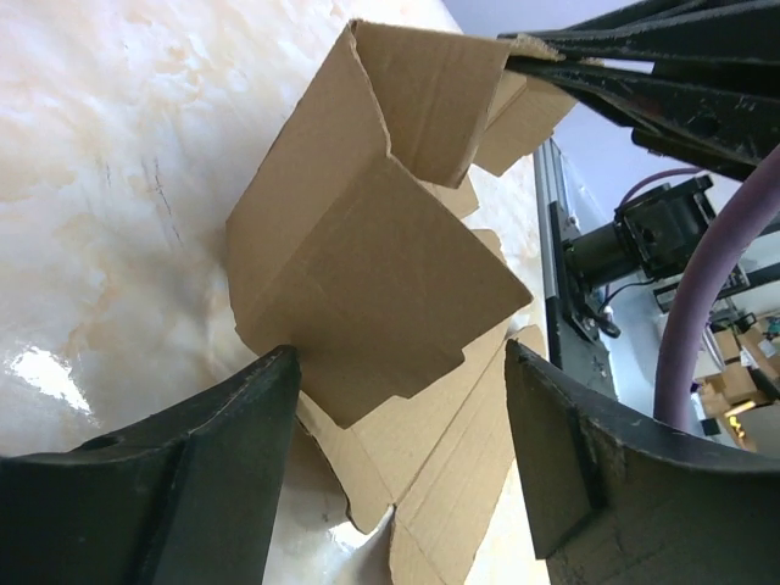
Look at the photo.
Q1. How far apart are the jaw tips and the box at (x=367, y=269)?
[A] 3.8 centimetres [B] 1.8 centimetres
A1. [A]

